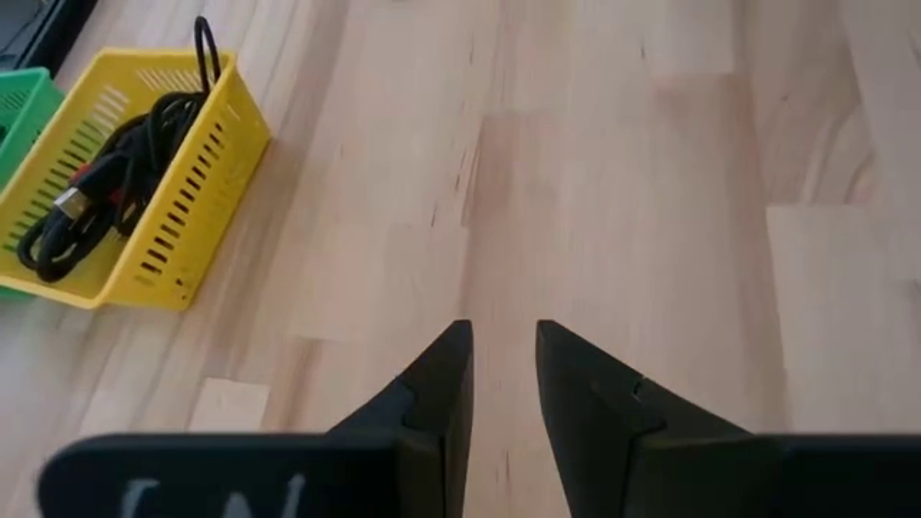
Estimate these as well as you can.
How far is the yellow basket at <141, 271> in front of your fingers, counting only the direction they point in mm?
115 mm
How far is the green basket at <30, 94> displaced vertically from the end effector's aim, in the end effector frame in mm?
56 mm up
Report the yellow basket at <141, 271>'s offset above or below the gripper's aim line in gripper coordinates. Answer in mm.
26 mm down
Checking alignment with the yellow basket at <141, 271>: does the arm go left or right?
Left
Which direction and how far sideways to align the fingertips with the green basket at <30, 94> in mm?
303 mm to the left
